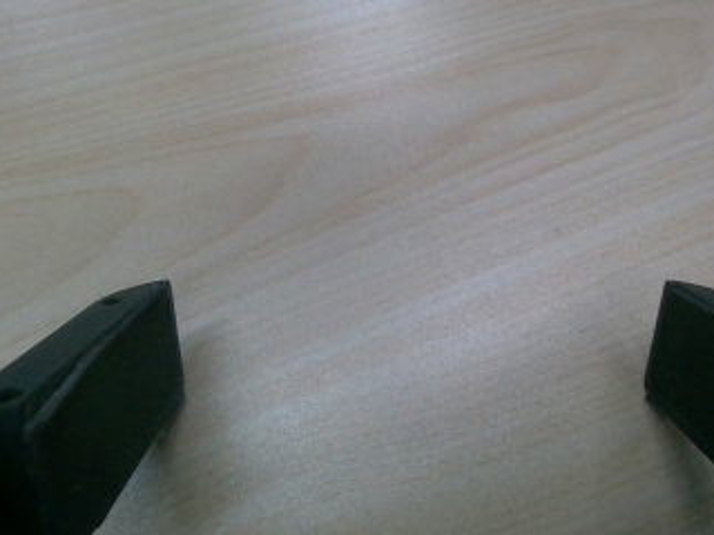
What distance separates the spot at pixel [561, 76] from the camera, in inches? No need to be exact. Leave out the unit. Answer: 6
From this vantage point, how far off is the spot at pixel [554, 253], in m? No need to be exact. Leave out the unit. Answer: 0.12
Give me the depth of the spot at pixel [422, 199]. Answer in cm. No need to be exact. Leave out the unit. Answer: 13
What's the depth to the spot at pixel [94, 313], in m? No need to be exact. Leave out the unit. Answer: 0.07
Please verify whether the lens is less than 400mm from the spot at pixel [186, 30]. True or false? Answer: True
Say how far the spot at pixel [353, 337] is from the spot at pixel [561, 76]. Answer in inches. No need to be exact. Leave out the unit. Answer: 4
